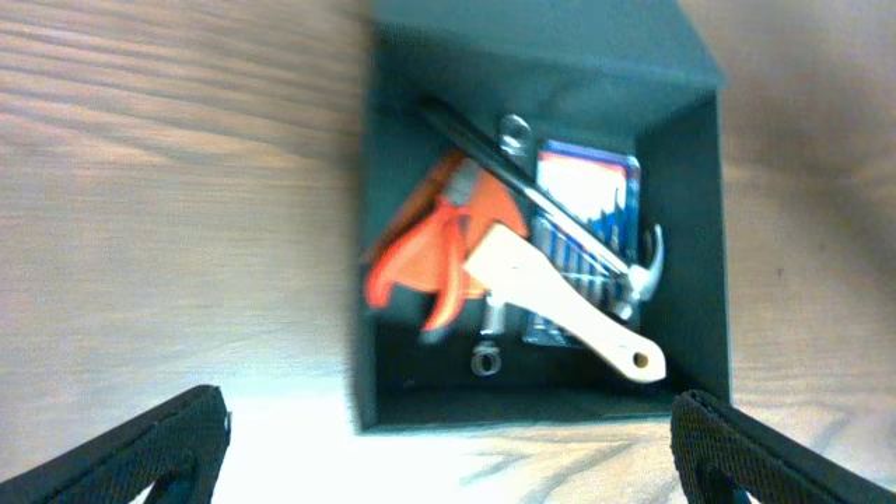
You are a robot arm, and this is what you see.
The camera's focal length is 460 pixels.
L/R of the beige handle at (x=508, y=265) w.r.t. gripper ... right
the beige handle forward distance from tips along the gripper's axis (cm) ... 16
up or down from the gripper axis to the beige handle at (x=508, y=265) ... down
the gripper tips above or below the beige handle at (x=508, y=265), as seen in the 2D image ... below
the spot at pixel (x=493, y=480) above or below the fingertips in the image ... below
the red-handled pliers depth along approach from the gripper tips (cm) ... 17
